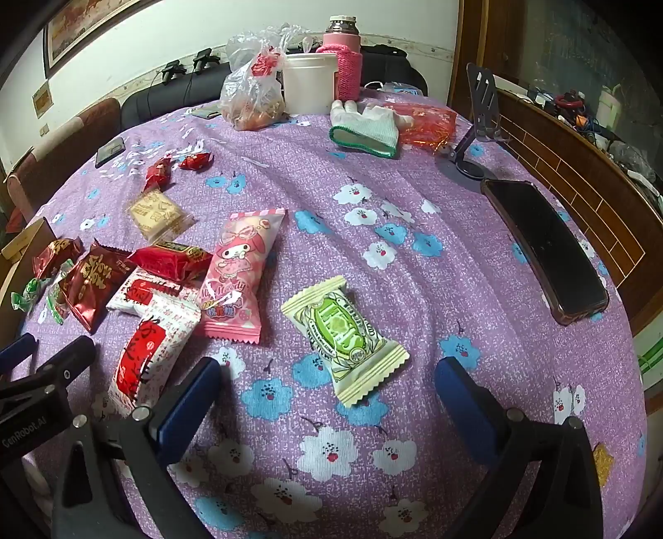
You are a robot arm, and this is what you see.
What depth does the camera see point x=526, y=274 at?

Estimated at 0.142 metres.

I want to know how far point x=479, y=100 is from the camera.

Approximately 0.156 metres.

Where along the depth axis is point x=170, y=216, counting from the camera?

Depth: 0.170 metres.

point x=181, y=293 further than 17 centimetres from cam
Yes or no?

No.

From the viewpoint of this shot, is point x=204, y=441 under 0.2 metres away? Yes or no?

Yes.

